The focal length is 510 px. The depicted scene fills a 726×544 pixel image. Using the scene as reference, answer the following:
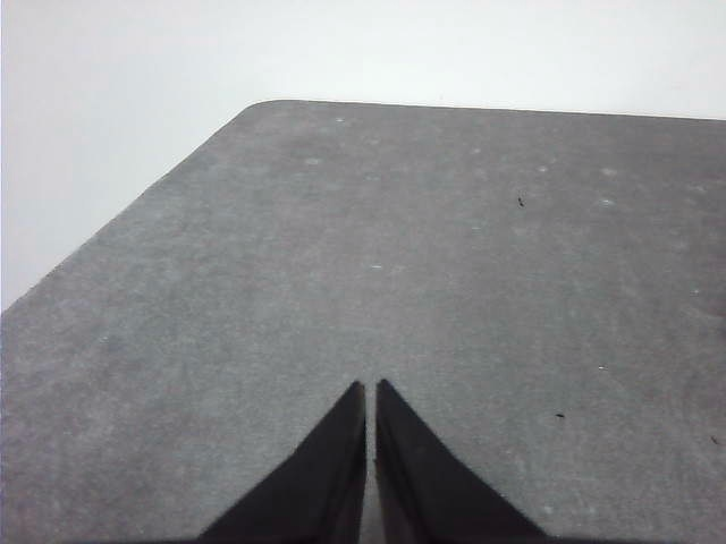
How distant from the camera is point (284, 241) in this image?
1.327ft

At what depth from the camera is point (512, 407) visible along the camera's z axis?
267 mm

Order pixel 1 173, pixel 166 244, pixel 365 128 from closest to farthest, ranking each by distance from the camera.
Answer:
pixel 166 244, pixel 365 128, pixel 1 173

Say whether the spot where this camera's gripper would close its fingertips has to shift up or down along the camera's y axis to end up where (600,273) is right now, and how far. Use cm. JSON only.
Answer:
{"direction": "up", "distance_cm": 2.9}

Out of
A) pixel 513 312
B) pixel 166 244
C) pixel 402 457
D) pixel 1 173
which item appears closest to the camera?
pixel 402 457

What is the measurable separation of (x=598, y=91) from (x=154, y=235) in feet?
1.836

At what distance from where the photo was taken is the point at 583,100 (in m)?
0.665

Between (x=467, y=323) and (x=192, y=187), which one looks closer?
(x=467, y=323)

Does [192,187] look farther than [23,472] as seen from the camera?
Yes

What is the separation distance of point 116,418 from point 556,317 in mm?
258

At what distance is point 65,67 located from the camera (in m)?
0.712

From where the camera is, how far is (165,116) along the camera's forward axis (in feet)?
2.416

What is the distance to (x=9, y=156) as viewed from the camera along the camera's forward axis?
0.784 m

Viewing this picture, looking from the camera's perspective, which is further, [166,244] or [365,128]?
[365,128]

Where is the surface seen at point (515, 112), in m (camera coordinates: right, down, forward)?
(0.187, -0.208, 0.672)

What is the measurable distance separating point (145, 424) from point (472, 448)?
16.1 centimetres

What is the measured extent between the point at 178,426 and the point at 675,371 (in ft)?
0.878

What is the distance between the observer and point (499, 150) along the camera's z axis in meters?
0.566

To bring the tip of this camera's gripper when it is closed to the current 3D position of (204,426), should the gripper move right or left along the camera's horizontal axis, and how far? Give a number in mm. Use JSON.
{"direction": "left", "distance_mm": 84}

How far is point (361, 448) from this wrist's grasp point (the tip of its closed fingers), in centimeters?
1.9

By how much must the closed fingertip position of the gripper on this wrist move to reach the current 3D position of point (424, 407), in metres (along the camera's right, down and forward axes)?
(0.027, 0.040, 0.144)

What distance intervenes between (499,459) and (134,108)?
0.709m

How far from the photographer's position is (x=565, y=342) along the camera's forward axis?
0.308m

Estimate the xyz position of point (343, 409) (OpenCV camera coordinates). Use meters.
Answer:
(-0.006, 0.028, 0.105)

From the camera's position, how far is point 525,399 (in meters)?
0.272

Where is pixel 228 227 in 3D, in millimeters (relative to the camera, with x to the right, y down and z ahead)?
(-117, -37, 423)

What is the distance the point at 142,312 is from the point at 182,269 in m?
0.050
